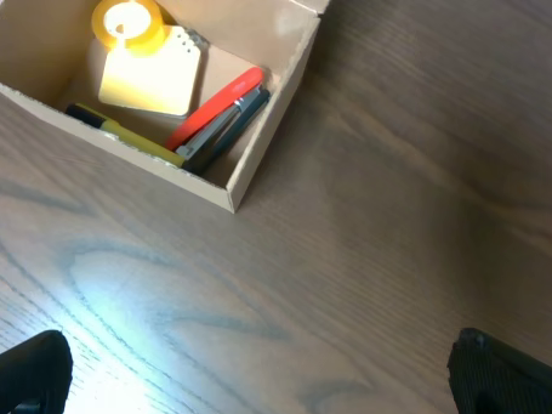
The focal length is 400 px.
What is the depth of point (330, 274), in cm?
33.6
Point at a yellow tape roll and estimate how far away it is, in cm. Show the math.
Pixel: (129, 26)
Opposite edges: (92, 27), (165, 27)
Size in the image = 165 - 92 = 73 px
Real size ≈ 6.0 cm
Distance = focal length * real size / size in the image = 400 * 6.0 / 73 = 32.9 cm
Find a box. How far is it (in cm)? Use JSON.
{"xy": [32, 52], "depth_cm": 29.2}
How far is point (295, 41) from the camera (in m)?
0.295
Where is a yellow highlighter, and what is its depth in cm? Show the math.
Pixel: (80, 109)
Opposite edges: (68, 105), (183, 163)
Size in the image = sqrt((183 - 68)^2 + (163 - 105)^2) = 129 px
Real size ≈ 10.7 cm
Distance = focal length * real size / size in the image = 400 * 10.7 / 129 = 33.2 cm
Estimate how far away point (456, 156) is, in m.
0.352
